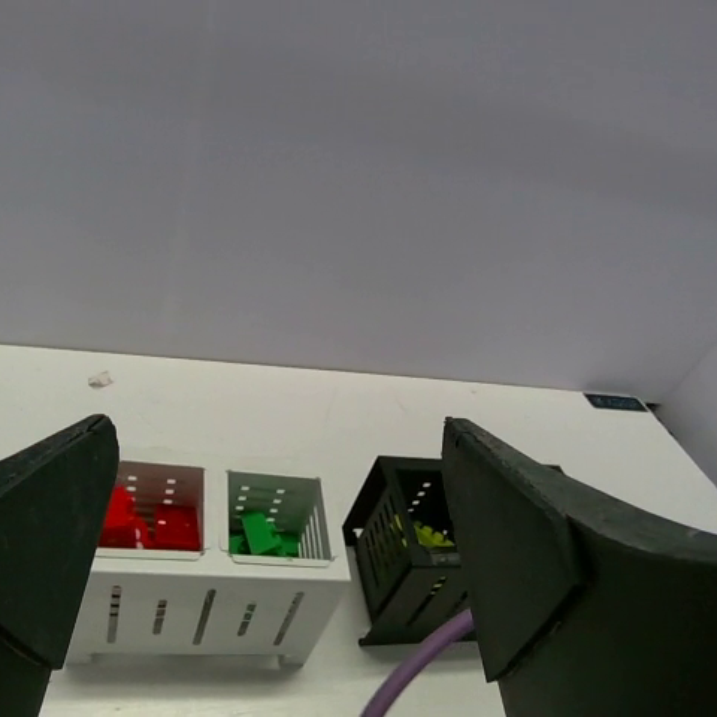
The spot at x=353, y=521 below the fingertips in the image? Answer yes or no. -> Yes.
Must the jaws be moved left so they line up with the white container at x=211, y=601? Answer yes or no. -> Yes.
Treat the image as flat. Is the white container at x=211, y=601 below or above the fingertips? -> In the image, the white container at x=211, y=601 is below the fingertips.
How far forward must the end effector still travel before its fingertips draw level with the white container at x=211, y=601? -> 4.6 cm along the approach axis.
